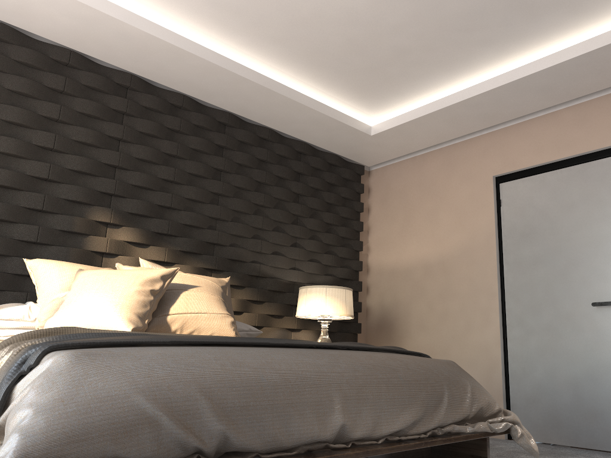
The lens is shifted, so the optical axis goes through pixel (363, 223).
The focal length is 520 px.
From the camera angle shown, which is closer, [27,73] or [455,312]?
[27,73]

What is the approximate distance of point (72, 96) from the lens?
344cm

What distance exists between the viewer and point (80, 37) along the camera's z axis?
10.9 feet

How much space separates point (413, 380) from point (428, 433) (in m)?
0.21

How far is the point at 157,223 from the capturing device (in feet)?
12.1

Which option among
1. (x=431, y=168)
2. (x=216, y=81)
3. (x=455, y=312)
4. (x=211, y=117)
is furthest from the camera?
(x=431, y=168)

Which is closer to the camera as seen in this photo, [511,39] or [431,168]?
[511,39]

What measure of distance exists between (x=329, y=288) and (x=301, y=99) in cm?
150

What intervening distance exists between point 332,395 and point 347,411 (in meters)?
0.09

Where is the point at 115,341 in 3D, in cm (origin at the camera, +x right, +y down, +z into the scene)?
(-73, 35, 155)

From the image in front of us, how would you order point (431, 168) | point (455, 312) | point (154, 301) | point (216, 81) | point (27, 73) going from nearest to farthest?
point (154, 301) < point (27, 73) < point (216, 81) < point (455, 312) < point (431, 168)

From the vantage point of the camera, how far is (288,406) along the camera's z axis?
1.61 metres

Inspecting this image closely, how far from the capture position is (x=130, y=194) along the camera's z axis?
360 centimetres

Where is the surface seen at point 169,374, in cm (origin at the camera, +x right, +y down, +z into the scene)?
(-52, 41, 142)

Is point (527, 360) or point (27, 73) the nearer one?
point (27, 73)

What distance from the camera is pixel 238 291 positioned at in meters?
4.11

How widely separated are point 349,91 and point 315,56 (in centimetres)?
56

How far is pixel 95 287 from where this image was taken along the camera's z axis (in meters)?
2.41

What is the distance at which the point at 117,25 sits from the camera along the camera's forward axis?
3197 mm

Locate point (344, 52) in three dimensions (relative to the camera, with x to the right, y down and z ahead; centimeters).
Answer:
(-13, -123, 375)

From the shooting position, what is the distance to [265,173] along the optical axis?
445cm

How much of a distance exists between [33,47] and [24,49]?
0.27 feet

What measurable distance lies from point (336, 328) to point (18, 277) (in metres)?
2.54
